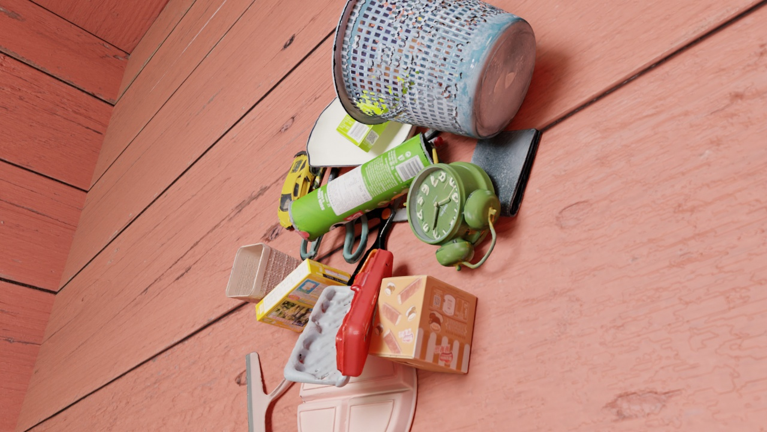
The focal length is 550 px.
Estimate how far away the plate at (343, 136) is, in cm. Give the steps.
Endpoints: (310, 132), (414, 132)
True span ≈ 17.9 cm
Span in pixels = 414 − 310 = 104 px
Distance = focal length × true span / span in pixels = 550 × 17.9 / 104 = 94.7 cm
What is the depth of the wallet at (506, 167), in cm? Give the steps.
Endpoints: (526, 129), (501, 215)
True span ≈ 11.7 cm
Span in pixels = √((526 − 501)² + (215 − 129)²) = 90 px
Distance = focal length × true span / span in pixels = 550 × 11.7 / 90 = 71.5 cm
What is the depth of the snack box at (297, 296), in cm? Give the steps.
Endpoints: (256, 318), (350, 274)
True span ≈ 16.2 cm
Span in pixels = √((350 − 256)² + (318 − 274)²) = 104 px
Distance = focal length × true span / span in pixels = 550 × 16.2 / 104 = 85.7 cm
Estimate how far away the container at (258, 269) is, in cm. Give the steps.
Endpoints: (264, 243), (238, 299)
True span ≈ 10.4 cm
Span in pixels = √((264 − 238)² + (299 − 243)²) = 62 px
Distance = focal length × true span / span in pixels = 550 × 10.4 / 62 = 92.3 cm
